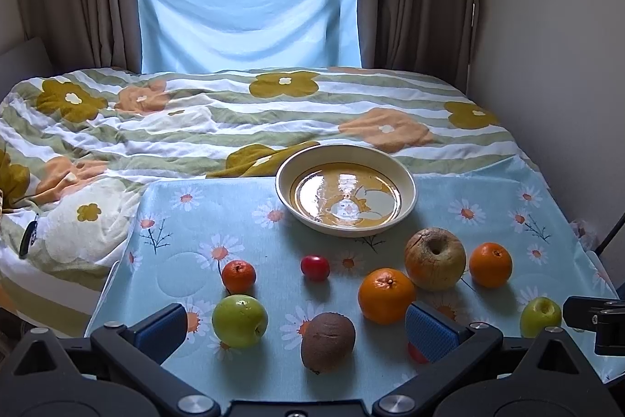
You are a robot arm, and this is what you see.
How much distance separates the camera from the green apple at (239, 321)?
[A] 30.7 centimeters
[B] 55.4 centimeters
[A] 30.7 centimeters
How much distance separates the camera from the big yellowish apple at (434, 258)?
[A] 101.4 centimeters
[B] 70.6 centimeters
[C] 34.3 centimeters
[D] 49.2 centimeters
[C] 34.3 centimeters
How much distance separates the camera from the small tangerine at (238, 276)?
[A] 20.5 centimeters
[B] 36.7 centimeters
[B] 36.7 centimeters
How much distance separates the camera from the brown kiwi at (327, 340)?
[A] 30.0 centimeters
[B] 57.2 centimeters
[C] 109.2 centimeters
[A] 30.0 centimeters
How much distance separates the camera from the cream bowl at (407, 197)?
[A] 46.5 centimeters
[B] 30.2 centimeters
[A] 46.5 centimeters
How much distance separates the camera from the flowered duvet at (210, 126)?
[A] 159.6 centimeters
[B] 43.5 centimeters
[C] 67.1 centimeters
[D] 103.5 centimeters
[D] 103.5 centimeters
